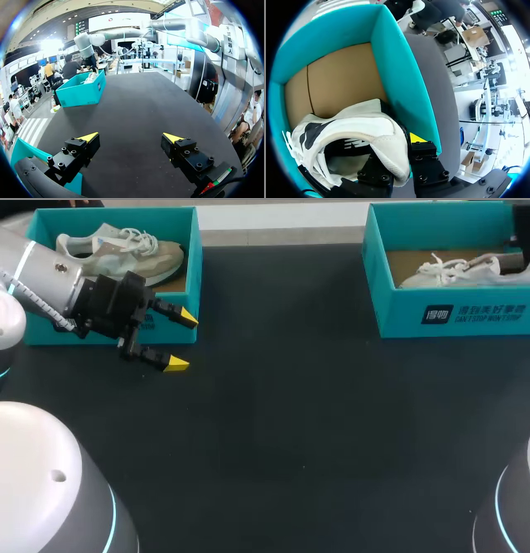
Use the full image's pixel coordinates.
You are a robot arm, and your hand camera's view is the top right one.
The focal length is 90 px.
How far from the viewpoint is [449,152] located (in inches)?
13.79

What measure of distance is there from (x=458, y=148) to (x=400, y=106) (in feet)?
1.647

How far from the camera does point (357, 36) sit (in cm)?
15.0

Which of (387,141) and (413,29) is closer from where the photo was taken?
(387,141)

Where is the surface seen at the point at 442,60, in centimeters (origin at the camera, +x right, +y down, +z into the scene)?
(19.0, -20.3, 35.9)

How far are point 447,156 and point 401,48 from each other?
1.597 feet

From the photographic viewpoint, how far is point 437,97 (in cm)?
31.8

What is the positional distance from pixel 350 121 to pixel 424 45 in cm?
38.2

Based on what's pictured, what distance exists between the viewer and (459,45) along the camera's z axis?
4.089ft

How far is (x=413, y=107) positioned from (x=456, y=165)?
635 mm

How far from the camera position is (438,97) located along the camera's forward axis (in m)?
0.321

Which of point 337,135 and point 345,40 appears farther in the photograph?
point 345,40

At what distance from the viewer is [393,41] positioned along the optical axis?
0.362 feet

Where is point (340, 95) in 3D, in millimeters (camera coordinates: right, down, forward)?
(-152, -13, 166)

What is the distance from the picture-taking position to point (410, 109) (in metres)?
0.145

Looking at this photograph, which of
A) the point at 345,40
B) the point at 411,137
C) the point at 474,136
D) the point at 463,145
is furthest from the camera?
the point at 474,136

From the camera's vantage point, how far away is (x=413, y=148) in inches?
2.97
